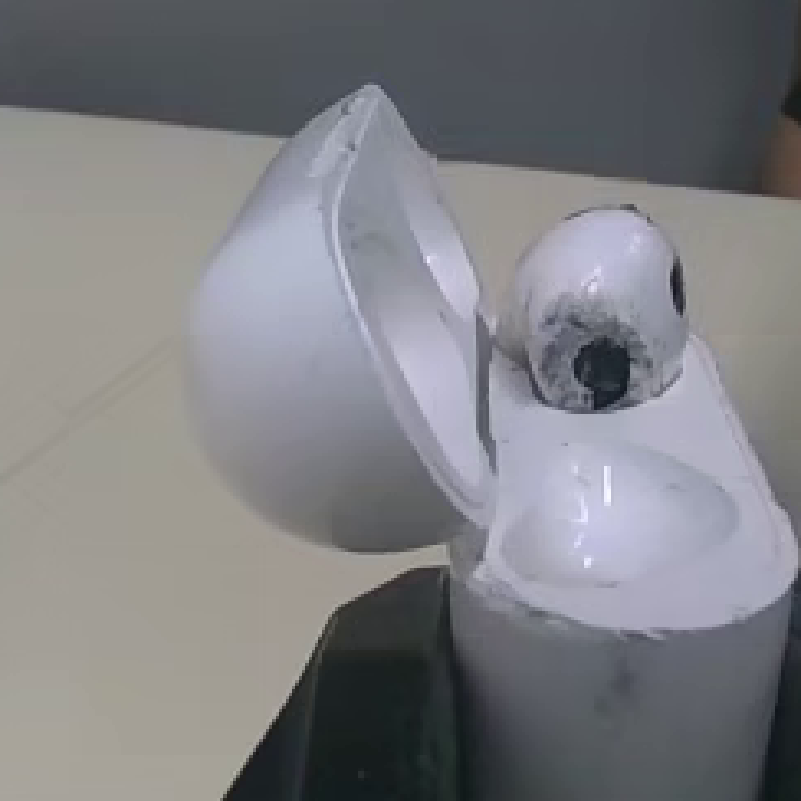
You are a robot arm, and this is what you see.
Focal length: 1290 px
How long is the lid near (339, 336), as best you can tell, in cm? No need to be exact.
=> 3 centimetres
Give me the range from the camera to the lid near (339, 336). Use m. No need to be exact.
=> 0.07 metres
